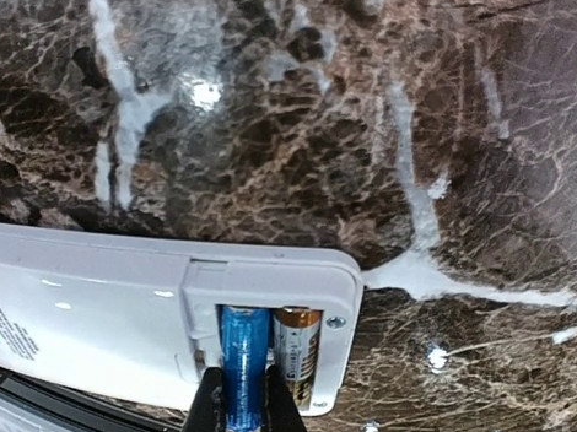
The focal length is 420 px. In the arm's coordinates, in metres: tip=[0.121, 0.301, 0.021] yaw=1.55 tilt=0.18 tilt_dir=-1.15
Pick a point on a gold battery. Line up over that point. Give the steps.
Gold battery: pixel (297, 325)
Spot straight below the gripper: (243, 383)
Error right in the image: about 0.011 m
Error up in the image: about 0.024 m
Image right, in the arm's axes = (cos(yaw), sin(yaw)) = (cos(1.55), sin(1.55)) = (0.021, 1.000)
Image up, in the arm's axes = (-sin(yaw), cos(yaw)) = (-1.000, 0.021)
Move = error right * image right + error up * image up = 0.011 * (0.021, 1.000) + 0.024 * (-1.000, 0.021) = (-0.024, 0.012) m
New position = tip + move = (0.121, 0.301) + (-0.024, 0.012) = (0.097, 0.313) m
Length of the move = sqrt((-0.024)^2 + 0.012^2) = 0.027 m
Already lined up (within 0.02 m)? 0.027 >= 0.02, so no
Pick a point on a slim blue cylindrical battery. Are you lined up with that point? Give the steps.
Slim blue cylindrical battery: pixel (246, 325)
Spot straight below the gripper: (243, 383)
Error right in the image: about 0.002 m
Error up in the image: about 0.024 m
Image right, in the arm's axes = (cos(yaw), sin(yaw)) = (cos(1.55), sin(1.55)) = (0.021, 1.000)
Image up, in the arm's axes = (-sin(yaw), cos(yaw)) = (-1.000, 0.021)
Move = error right * image right + error up * image up = 0.002 * (0.021, 1.000) + 0.024 * (-1.000, 0.021) = (-0.024, 0.003) m
New position = tip + move = (0.121, 0.301) + (-0.024, 0.003) = (0.097, 0.304) m
Length of the move = sqrt((-0.024)^2 + 0.003^2) = 0.024 m
Lined up (within 0.02 m)? 0.024 >= 0.02, so no
